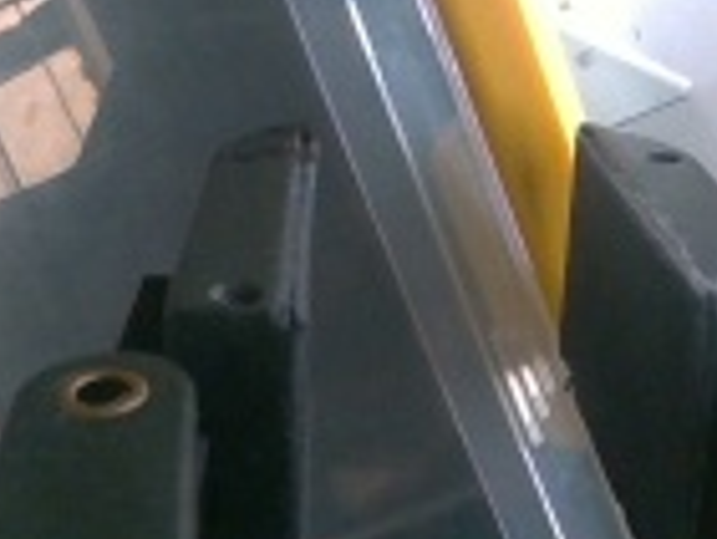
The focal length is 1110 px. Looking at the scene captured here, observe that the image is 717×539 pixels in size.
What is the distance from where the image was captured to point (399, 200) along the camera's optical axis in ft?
0.297

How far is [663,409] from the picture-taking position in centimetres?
7.9

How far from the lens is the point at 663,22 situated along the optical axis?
2271 mm

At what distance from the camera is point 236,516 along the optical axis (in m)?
0.079

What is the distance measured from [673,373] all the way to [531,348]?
0.066 ft

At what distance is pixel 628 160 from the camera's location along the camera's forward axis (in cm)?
8.9

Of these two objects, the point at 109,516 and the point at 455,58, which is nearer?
the point at 109,516

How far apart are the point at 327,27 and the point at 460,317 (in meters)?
0.027

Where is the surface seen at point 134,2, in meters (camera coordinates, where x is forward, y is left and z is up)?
(0.095, 0.020, 0.023)

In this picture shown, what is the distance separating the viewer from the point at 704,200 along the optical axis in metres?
0.084

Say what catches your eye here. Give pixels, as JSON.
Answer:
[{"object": "drawer", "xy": [414, 266]}]

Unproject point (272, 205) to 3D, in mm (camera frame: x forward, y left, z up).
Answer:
(90, 7, 5)

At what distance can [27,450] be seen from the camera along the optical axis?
0.066m

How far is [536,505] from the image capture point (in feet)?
0.328
